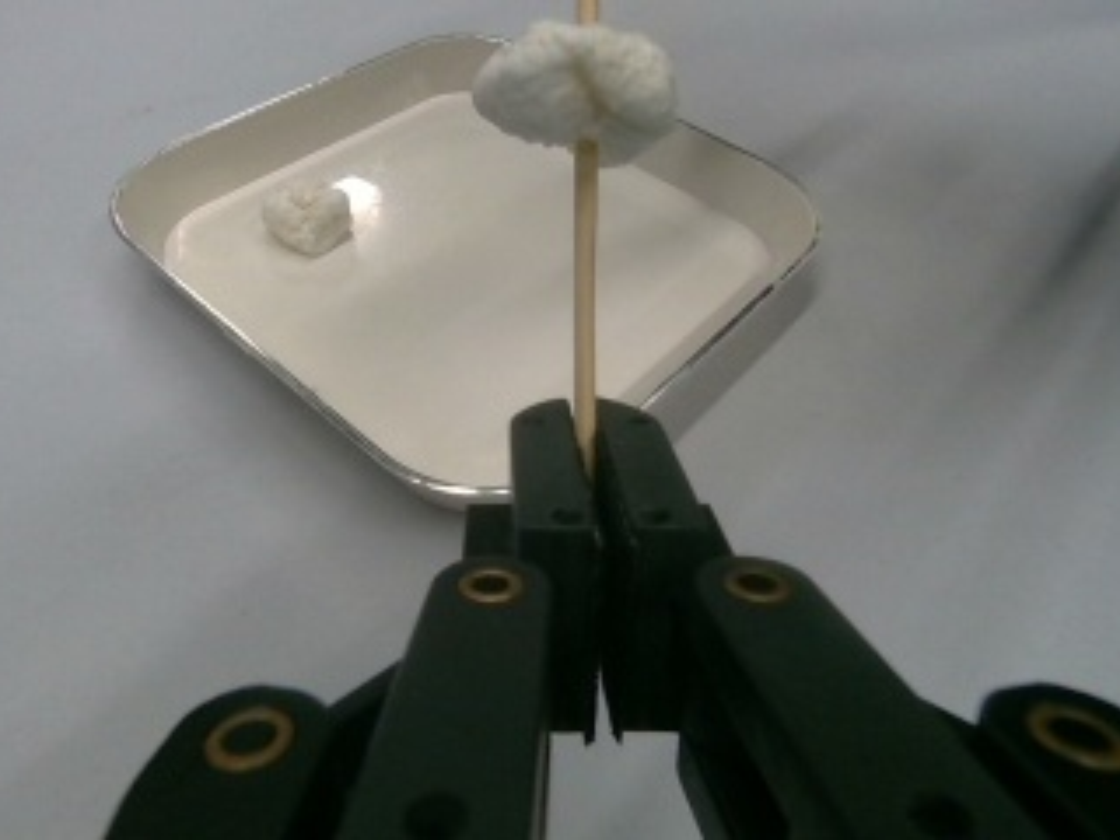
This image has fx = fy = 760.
The camera sees the white marshmallow at (306, 211) at a depth of 20.3 cm.
The white marshmallow at (306, 211) is approximately 2.3 cm in width.
The actual distance between the white tray at (411, 327) and the white marshmallow at (306, 211) is close to 4.5 cm.
